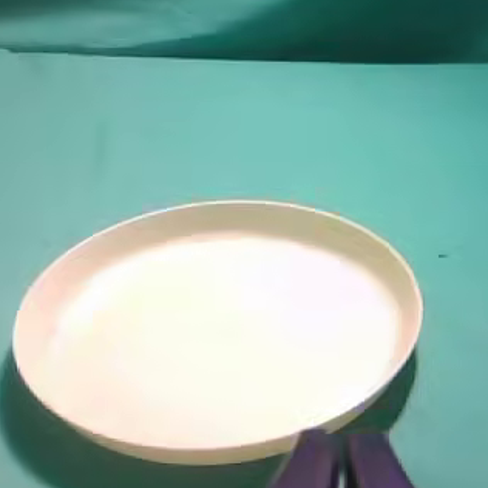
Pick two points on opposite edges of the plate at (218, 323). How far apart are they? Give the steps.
Real size ≈ 17.9 cm
Edge pixels: (13, 333), (419, 333)
Size in pixels = 419 - 13 = 406 px
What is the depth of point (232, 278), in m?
0.408
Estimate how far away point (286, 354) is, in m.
0.357
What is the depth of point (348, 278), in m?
0.406
